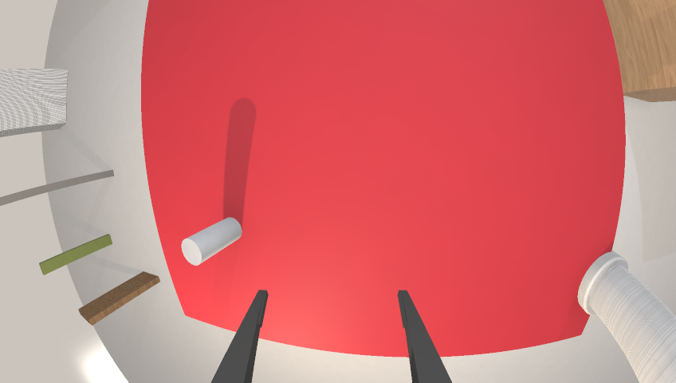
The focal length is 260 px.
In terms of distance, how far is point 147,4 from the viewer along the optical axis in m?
1.027

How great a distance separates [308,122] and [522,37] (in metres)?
0.252

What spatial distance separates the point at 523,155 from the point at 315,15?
0.264 metres

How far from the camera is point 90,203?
1.566 metres

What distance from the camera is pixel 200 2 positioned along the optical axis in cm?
26.0

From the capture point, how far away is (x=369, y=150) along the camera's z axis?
0.829ft

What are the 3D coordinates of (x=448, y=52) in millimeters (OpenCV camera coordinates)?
(109, -137, 212)

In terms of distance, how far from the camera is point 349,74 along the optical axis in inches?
9.49

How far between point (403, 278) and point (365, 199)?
101 mm

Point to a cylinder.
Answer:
[210, 240]

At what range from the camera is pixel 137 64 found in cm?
112.0

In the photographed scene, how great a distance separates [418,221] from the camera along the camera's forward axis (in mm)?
255

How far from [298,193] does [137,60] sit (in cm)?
167.9

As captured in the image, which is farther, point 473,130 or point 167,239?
point 167,239

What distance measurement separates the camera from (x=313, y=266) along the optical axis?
0.296 metres

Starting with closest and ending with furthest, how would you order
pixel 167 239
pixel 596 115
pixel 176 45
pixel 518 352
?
pixel 596 115
pixel 176 45
pixel 167 239
pixel 518 352

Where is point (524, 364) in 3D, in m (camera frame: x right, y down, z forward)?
(1.032, 0.953, 0.929)

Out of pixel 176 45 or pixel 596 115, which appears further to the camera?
pixel 176 45
